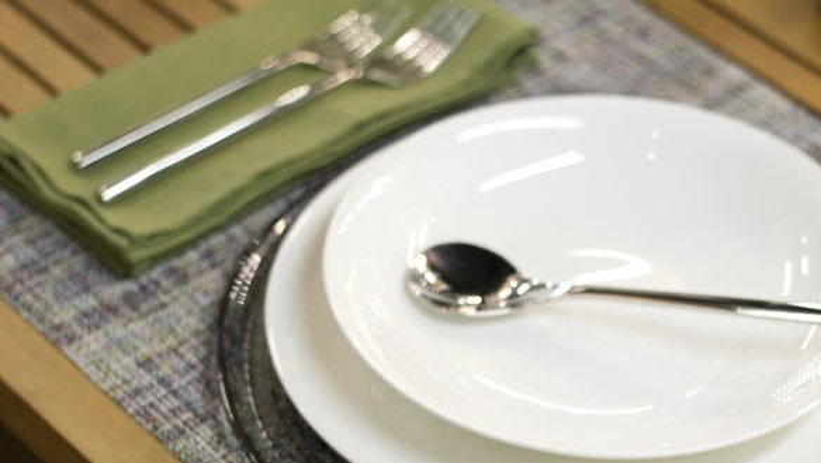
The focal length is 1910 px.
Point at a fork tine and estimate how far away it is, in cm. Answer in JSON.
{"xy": [450, 42], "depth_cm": 95.4}
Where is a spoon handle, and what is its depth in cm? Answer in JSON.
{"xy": [775, 308], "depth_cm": 74.4}
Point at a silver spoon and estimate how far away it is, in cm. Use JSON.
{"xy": [512, 293], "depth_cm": 77.7}
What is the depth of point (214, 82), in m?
0.926
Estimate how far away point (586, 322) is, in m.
0.778
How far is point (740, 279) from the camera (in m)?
0.803
